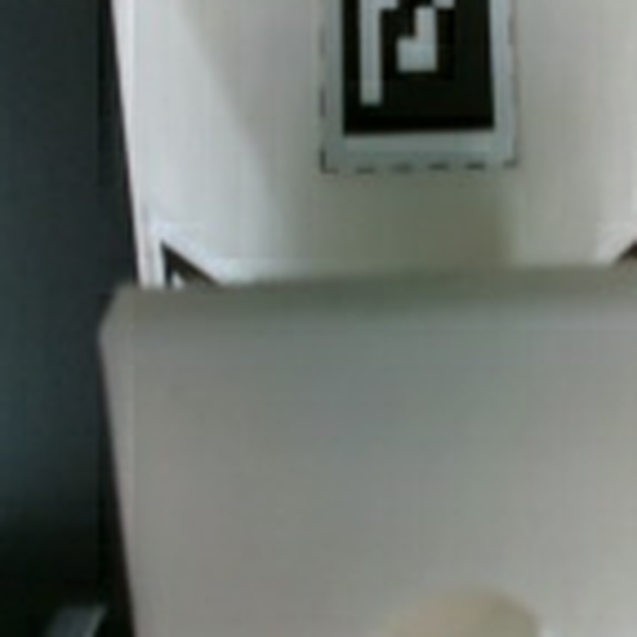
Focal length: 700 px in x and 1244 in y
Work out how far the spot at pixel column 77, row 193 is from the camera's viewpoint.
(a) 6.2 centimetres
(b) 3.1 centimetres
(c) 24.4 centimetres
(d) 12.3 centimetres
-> d
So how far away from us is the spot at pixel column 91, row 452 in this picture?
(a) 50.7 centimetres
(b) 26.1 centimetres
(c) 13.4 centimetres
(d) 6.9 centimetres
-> c
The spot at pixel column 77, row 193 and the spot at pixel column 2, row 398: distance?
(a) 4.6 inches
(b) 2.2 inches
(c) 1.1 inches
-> c
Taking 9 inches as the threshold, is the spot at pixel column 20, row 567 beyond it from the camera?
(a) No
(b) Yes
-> a
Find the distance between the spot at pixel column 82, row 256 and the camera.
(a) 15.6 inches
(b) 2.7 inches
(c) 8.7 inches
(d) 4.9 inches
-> d
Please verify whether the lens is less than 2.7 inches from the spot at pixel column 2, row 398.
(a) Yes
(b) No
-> b
